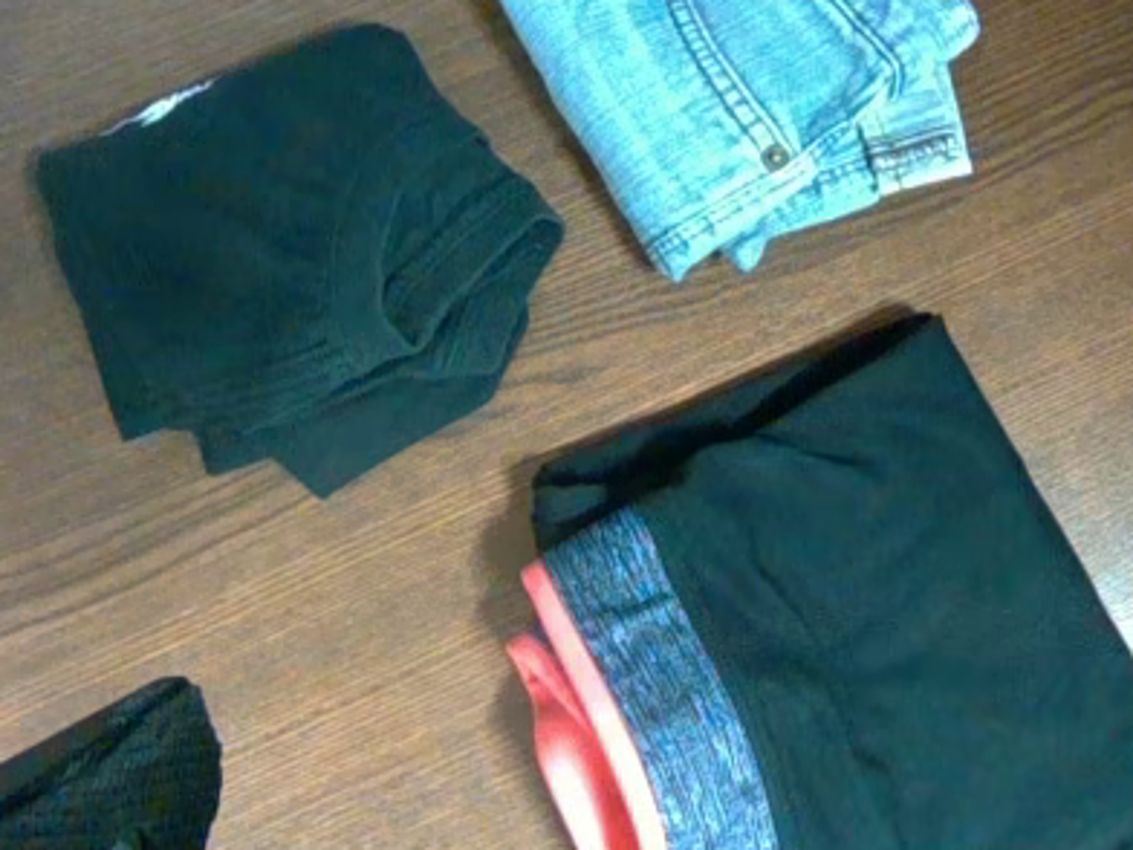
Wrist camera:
<question>need width of the black garment located at (304, 232)</question>
<answer>16.3 cm</answer>
<question>Need depth of the blue garment located at (741, 13) from the camera.</question>
<answer>35.1 cm</answer>
<question>Report the depth value at the black garment located at (304, 232).</question>
<answer>33.8 cm</answer>
